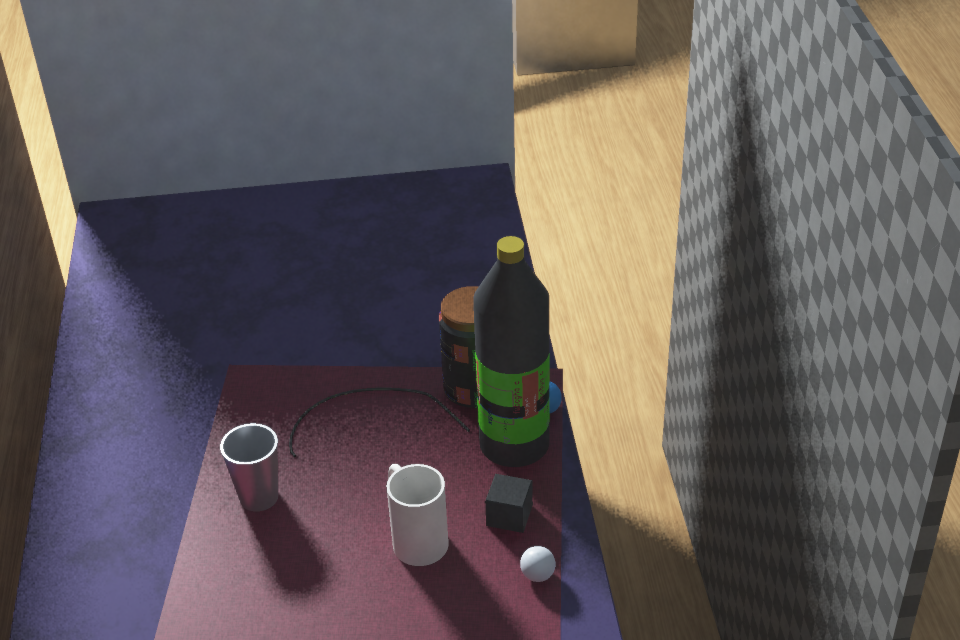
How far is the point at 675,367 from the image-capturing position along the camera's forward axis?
2566 mm

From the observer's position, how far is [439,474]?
5.344ft

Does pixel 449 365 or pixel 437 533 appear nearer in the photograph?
pixel 437 533

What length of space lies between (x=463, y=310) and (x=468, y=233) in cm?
38.0

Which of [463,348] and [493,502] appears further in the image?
[463,348]

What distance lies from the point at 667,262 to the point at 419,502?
5.360 ft

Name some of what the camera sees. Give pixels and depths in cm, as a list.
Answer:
- ball [537, 564]: 160.9 cm
- cup [252, 464]: 166.5 cm

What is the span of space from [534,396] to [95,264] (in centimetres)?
76.7

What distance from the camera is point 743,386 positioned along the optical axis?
2.095 m

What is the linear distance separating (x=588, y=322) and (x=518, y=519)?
1407 millimetres

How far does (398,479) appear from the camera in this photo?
5.386ft

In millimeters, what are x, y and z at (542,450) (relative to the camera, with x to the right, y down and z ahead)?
(77, 161, 1777)

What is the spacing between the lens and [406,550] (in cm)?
164.5

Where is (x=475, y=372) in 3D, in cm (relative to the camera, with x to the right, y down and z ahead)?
(-0.6, 6.6, 180.8)

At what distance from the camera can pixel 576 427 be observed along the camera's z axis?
2813 millimetres

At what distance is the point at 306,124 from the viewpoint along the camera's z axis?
7.193 feet

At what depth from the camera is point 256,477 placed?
1683 mm

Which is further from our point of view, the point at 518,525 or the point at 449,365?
the point at 449,365
